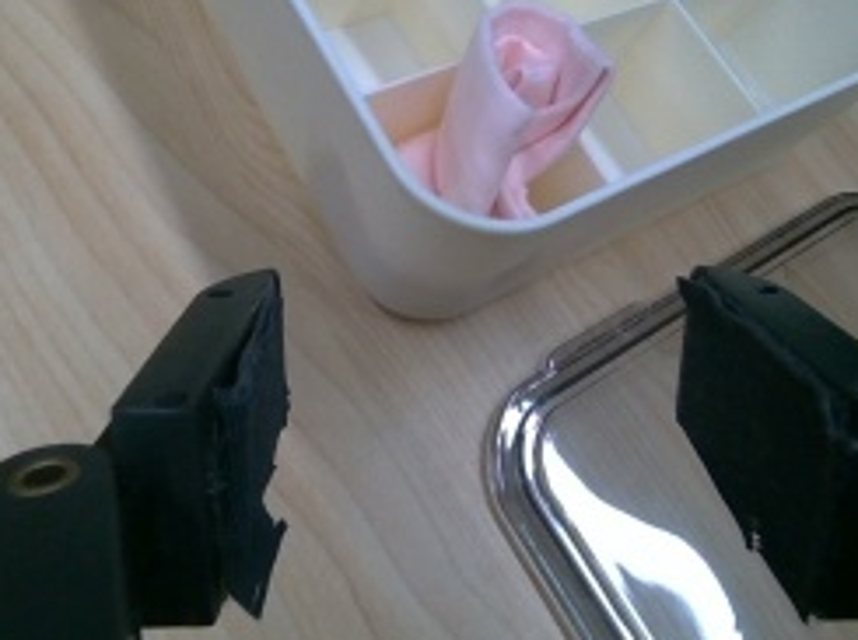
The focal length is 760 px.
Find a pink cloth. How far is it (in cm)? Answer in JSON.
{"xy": [530, 85], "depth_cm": 19.8}
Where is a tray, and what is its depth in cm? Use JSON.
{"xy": [674, 606], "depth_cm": 21.4}
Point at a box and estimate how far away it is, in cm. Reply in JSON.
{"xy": [355, 15], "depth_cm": 26.4}
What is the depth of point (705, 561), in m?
0.22
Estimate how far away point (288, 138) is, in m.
0.23
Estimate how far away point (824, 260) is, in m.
0.28
